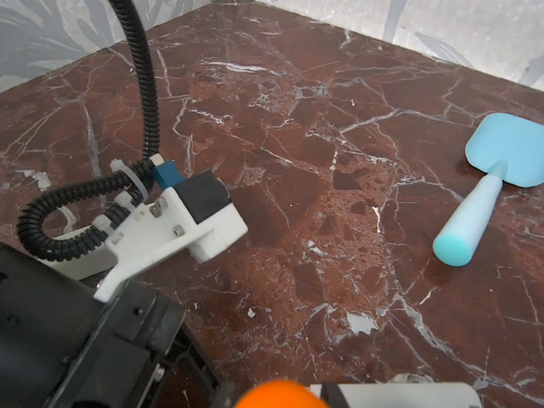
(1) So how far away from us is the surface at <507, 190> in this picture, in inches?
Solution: About 10.8 inches from the camera.
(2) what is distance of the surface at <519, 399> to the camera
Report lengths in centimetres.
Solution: Depth: 17.3 centimetres.
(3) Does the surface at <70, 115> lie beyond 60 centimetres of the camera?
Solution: no
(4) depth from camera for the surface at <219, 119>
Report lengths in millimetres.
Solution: About 369 millimetres.
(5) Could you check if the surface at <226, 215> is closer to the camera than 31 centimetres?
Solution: yes
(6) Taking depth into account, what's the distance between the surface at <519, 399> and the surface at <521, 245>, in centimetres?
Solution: 11.4 centimetres or so.
